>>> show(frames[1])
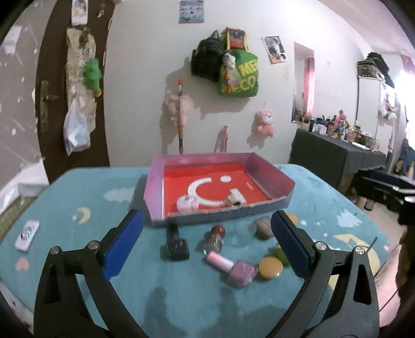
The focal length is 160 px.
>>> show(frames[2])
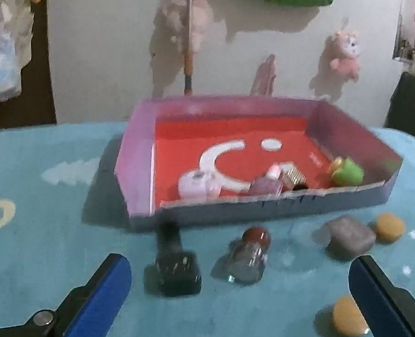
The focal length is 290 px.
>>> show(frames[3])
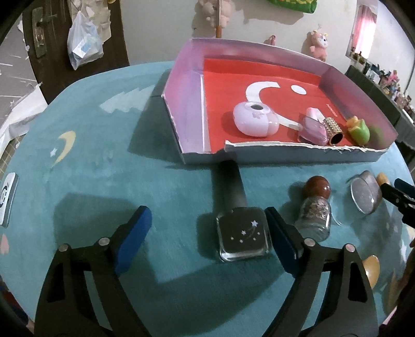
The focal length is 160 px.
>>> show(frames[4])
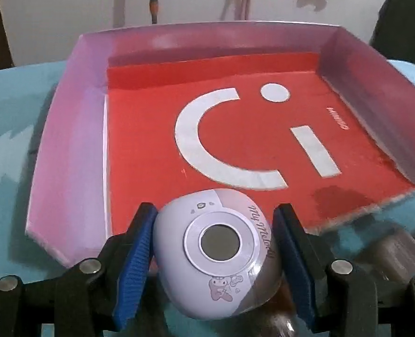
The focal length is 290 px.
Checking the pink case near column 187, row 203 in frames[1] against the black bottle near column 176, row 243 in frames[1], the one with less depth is the black bottle.
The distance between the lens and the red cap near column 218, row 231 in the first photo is 25.6 cm.
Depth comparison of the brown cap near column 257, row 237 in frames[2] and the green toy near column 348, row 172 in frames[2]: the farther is the green toy.
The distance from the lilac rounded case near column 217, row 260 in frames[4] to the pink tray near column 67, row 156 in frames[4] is 13.2 cm.
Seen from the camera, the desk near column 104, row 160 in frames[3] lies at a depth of 14.3 cm.
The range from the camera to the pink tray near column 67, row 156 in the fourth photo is 17.8 cm.
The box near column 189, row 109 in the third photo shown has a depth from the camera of 18.4 cm.
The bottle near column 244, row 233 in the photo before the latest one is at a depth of 9.0 cm.
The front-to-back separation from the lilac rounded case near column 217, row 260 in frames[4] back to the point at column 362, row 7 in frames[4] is 102.2 cm.
